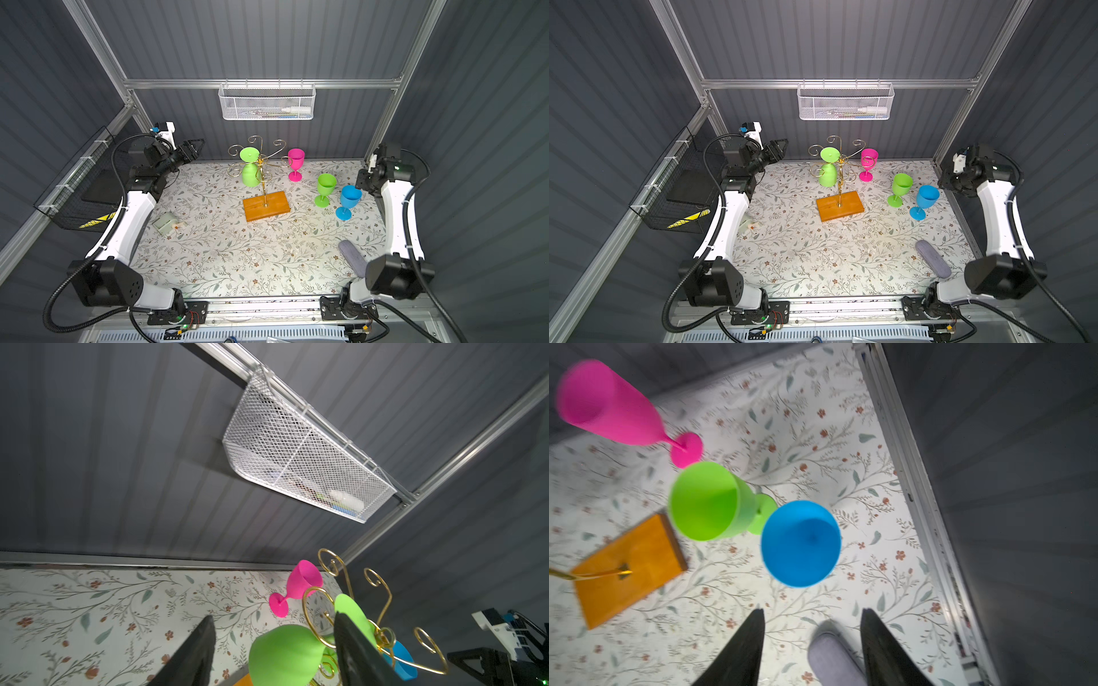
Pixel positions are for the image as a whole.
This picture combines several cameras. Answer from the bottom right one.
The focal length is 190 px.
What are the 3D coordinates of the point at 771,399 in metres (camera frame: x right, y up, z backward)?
(-0.085, 0.214, -0.397)

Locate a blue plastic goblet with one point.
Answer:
(800,543)

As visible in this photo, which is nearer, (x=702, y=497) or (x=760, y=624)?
(x=760, y=624)

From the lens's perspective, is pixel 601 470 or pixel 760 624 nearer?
pixel 760 624

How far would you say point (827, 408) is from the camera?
383 millimetres

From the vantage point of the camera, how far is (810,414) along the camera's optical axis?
15.16 inches

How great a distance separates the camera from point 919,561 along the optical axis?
13.14 inches

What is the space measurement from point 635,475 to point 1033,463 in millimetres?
642

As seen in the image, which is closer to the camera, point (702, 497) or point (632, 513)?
point (702, 497)

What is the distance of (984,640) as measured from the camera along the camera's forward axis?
0.346 metres

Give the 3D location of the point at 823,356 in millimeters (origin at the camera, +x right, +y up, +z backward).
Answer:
(23, 296, -395)

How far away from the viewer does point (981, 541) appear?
29.2 cm

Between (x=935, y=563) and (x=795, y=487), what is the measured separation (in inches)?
11.42

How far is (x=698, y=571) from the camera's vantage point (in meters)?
0.375

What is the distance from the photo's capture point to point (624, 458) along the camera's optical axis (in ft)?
1.375

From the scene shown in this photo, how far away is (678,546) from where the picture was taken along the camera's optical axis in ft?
1.253

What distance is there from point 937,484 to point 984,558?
0.449ft

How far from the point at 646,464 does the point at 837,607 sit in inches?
18.86
